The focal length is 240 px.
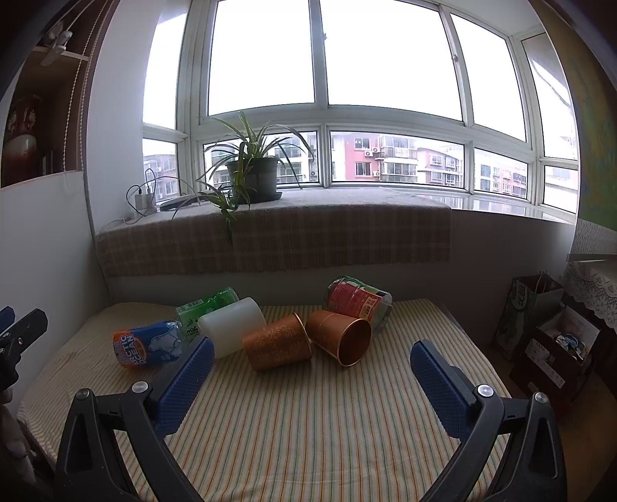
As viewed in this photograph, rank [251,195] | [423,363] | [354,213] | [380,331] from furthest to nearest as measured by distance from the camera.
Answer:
[251,195] → [354,213] → [380,331] → [423,363]

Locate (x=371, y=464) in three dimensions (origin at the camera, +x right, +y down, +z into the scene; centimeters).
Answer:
(6.2, 20.1, 17.8)

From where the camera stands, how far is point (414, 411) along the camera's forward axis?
233mm

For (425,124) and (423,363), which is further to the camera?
(425,124)

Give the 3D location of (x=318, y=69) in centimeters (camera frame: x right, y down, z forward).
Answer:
(4.1, -104.7, 92.4)

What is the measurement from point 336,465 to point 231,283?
0.430m

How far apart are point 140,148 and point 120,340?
73.8 centimetres

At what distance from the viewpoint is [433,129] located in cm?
103.6

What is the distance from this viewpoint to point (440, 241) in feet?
1.578

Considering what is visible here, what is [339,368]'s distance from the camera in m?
0.318

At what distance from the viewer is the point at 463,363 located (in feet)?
0.950

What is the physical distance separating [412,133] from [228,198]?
112.7 centimetres

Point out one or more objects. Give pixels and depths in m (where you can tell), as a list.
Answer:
- white cup [231,328]: 0.326 m
- green cup [206,309]
- window sill [334,196]
- striped tablecloth [309,425]: 0.232 m
- potted plant [253,182]: 0.564 m
- red cup [357,299]: 0.362 m

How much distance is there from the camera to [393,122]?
1.032m

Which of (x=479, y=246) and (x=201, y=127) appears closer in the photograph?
(x=479, y=246)

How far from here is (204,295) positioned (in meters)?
0.529

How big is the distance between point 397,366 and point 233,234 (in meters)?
0.397

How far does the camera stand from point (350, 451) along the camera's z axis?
19.6 centimetres
